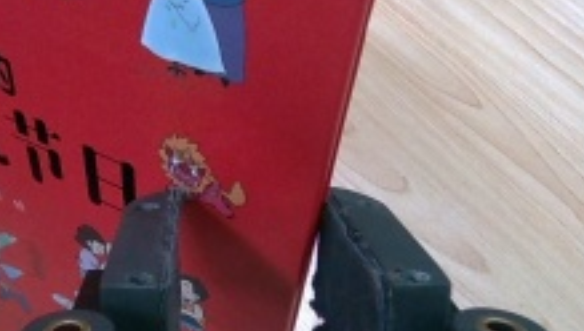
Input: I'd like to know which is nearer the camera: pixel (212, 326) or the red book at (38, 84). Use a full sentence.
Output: Comparing pixel (212, 326) and the red book at (38, 84), the smaller distance from the camera belongs to the red book at (38, 84).
